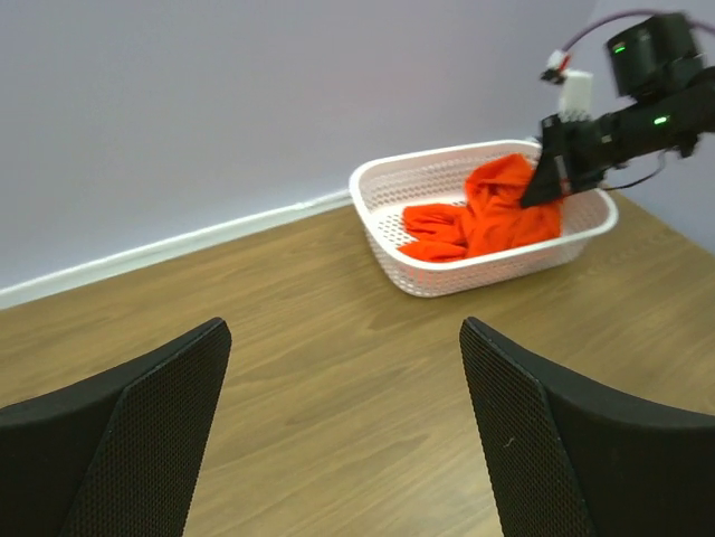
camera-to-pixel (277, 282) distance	60.3 centimeters.
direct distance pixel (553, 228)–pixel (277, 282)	39.3 centimeters.
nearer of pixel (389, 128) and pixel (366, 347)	Pixel (366, 347).
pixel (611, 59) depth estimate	44.7 centimeters.
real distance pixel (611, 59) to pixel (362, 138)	36.6 centimeters.
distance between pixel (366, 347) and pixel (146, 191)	36.4 centimeters.
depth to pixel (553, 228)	61.3 centimeters.
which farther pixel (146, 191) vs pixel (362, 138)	Pixel (362, 138).
